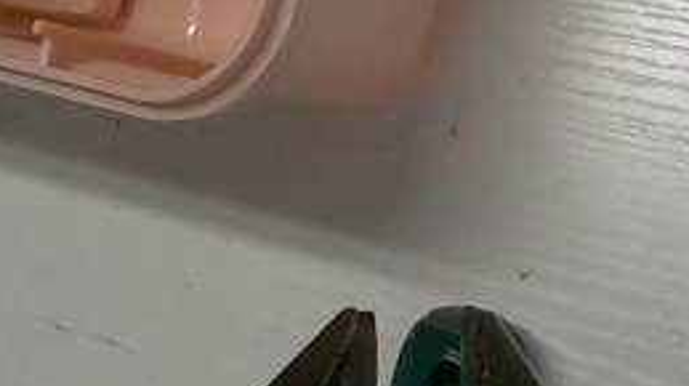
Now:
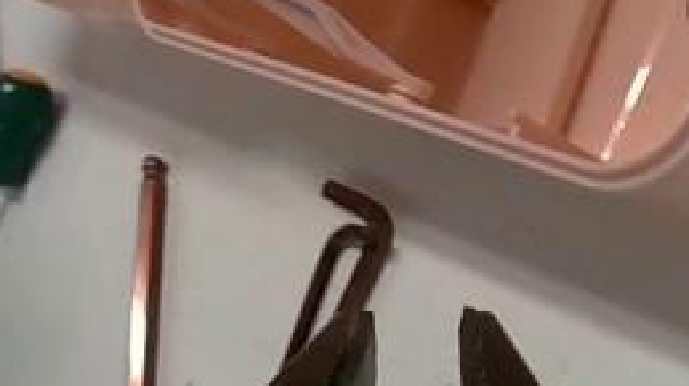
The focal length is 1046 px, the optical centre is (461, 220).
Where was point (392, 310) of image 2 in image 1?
out of view
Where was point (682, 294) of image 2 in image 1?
[306, 180]
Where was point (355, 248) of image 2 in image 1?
out of view
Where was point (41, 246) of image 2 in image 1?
out of view
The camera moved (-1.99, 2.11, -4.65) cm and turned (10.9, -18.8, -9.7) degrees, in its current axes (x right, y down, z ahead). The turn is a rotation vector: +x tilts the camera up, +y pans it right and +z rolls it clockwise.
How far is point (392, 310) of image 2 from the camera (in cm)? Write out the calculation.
Same point in image 1: out of view, so can't triangulate
Estimated depth ~ 39.0 cm
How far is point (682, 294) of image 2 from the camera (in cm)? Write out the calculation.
Same point in image 1: (306, 180)
Lens distortion: small
With the camera's turn undone = (306, 180) rotated by (-10.9, 18.8, 9.7) degrees = (644, 385)
Parallax in y = 385 - 294 = 91 px
Pixels from centre = 385 - 220 = 165 px
Depth = (focal length * move down - pixels from centre * move ahead) / parallax = (1046 * 2.11 - 165 * (-4.65)) / 91 = (2207.06 - (-767.25)) / 91 = 2974.31 / 91 = 32.7 cm
